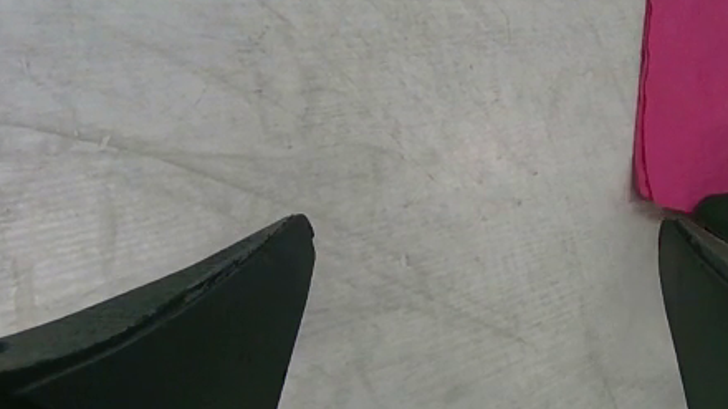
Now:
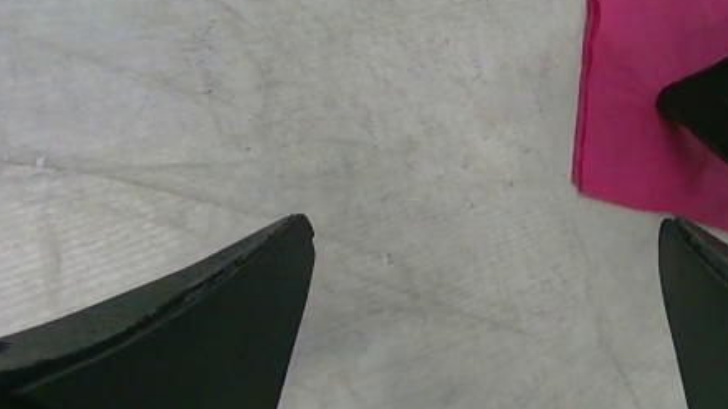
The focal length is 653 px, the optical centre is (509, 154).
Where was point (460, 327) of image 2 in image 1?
[467, 330]
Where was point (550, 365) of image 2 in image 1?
[544, 373]
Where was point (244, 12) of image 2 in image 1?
[295, 22]
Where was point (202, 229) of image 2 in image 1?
[244, 216]
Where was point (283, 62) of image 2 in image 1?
[326, 70]
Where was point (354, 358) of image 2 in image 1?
[370, 350]
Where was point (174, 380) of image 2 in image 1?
on the gripper
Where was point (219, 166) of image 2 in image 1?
[262, 160]
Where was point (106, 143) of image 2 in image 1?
[165, 129]
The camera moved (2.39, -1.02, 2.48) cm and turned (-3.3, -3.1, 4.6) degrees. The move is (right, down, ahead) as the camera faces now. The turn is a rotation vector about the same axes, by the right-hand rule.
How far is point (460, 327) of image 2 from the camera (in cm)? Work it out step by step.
Same point in image 1: (467, 330)
Lens distortion: small
Corrected for the turn = (467, 330) rotated by (3.3, 3.1, -4.6) degrees = (515, 291)
Disparity in x = 515 − 460 = 55 px
Pixels from centre = 515 − 509 = 6 px
Depth = (focal length × move right − pixels from centre × move ahead) / disparity = (653 × 2.39 − 6 × 2.48) / 55 = (1560.67 − 14.88) / 55 = 1545.79 / 55 = 28.1 cm
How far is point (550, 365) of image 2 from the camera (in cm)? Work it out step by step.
Same point in image 1: (544, 373)
Lens distortion: small
Corrected for the turn = (544, 373) rotated by (3.3, 3.1, -4.6) degrees = (594, 328)
Disparity in x = 594 − 550 = 44 px
Pixels from centre = 594 − 509 = 85 px
Depth = (focal length × move right − pixels from centre × move ahead) / disparity = (653 × 2.39 − 85 × 2.48) / 44 = (1560.67 − 210.8) / 44 = 1349.87 / 44 = 30.7 cm
